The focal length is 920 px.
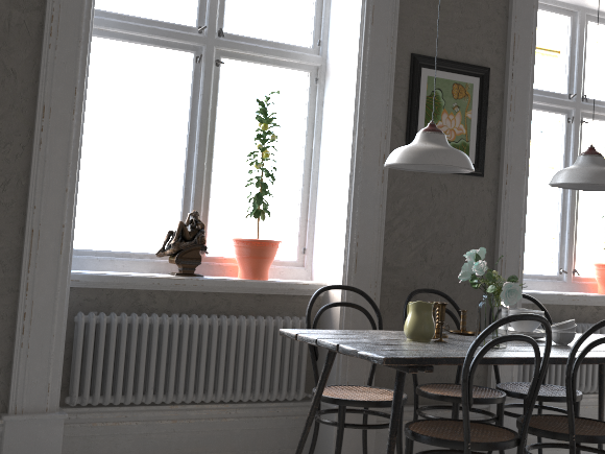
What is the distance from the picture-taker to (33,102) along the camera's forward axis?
4.07 m

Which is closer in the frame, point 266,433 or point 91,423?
point 91,423

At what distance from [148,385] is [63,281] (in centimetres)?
68

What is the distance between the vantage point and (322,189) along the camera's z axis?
16.4ft

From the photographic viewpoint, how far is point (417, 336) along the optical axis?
3890 mm

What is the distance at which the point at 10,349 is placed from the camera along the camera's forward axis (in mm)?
4056

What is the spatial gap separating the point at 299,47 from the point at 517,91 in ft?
4.14

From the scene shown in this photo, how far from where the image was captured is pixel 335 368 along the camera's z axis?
15.5 ft

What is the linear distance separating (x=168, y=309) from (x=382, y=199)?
3.97ft

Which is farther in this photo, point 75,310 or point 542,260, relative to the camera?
point 542,260

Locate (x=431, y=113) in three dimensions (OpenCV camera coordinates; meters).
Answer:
(0.70, -0.61, 4.93)

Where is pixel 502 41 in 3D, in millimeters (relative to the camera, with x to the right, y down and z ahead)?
(1134, -1054, 5139)

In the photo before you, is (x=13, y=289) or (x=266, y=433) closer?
(x=13, y=289)

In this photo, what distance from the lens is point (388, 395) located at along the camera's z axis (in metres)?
4.27

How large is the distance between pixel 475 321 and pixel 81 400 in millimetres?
2109

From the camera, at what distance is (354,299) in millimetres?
4720

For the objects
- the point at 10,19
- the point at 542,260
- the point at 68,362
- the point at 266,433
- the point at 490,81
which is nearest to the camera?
the point at 10,19

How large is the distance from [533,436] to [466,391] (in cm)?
252

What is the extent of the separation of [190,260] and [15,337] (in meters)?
0.92

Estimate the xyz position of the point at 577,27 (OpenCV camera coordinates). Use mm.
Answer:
(1793, -1299, 5866)

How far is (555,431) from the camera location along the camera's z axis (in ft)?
11.8

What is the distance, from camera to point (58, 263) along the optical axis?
13.4ft

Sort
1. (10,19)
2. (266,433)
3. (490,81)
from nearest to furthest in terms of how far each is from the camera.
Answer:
(10,19)
(266,433)
(490,81)
